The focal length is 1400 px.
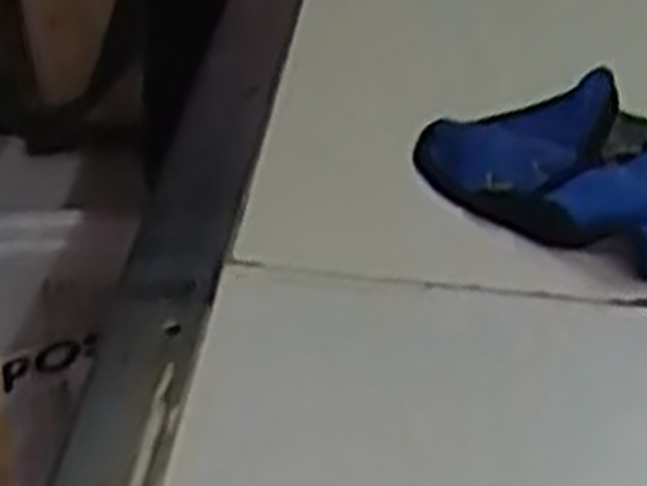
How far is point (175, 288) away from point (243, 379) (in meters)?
0.085

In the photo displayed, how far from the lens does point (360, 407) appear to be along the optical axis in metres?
0.710

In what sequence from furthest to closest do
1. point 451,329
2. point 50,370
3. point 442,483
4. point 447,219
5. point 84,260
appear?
point 84,260, point 50,370, point 447,219, point 451,329, point 442,483

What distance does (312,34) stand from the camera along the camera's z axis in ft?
5.144

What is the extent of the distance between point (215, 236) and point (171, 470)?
182mm

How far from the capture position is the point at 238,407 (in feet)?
2.268

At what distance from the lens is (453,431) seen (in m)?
0.697

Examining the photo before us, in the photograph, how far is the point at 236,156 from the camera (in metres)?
0.885

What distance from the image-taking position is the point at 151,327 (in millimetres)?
742

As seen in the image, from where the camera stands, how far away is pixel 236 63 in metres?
0.960

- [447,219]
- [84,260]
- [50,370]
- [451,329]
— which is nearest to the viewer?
[451,329]

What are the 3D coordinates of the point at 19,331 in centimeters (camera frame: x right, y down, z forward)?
(-36.2, 10.5, 168.3)

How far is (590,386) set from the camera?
0.714 m

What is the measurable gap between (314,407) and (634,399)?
163 millimetres

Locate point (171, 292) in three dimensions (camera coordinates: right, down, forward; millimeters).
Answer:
(-83, 27, 770)

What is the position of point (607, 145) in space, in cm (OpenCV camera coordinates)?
(17.7, -6.1, 87.2)

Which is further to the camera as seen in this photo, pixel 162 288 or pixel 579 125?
pixel 579 125

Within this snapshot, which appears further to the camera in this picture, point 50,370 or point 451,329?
point 50,370

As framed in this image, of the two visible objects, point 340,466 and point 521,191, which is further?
point 521,191

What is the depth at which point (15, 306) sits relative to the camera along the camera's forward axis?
1646mm

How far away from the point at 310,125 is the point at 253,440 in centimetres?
92.4

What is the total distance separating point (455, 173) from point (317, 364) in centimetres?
18.9

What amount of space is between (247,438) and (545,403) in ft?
0.501
